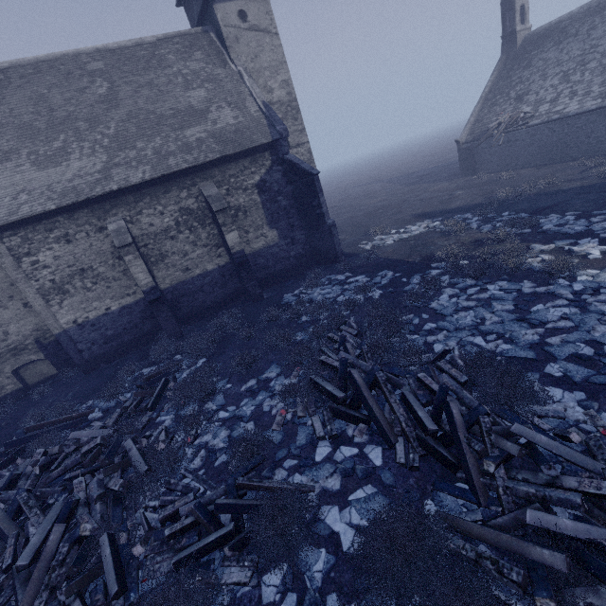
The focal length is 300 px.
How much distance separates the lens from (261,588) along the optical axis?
4383 mm

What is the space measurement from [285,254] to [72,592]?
14343mm

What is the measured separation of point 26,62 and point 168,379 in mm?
15753

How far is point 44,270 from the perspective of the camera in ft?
41.4

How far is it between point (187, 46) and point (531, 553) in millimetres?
21637

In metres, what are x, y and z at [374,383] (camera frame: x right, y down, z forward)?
(1.65, 1.86, 6.97)

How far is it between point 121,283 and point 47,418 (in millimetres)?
5939

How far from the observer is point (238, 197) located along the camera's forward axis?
1511 cm

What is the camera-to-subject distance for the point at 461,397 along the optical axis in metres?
5.86

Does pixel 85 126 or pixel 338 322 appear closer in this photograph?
pixel 338 322

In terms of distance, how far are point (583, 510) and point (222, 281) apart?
1472cm

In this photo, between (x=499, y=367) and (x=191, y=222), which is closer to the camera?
(x=499, y=367)

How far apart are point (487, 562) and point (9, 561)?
830cm

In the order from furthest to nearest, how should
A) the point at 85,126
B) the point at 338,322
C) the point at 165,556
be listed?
1. the point at 85,126
2. the point at 338,322
3. the point at 165,556

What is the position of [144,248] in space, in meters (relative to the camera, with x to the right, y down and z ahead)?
(-7.30, -2.50, 13.94)

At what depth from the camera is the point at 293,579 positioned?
14.4 feet

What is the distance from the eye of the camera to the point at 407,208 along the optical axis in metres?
23.6

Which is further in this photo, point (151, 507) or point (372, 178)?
point (372, 178)

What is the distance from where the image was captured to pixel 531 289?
8742 millimetres

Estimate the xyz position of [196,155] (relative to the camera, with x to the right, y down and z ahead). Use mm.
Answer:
(-4823, -6666, 13719)

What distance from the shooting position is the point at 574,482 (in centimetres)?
402

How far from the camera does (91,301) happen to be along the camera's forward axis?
44.5 feet

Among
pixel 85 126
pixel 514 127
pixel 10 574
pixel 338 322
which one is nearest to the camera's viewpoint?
pixel 10 574
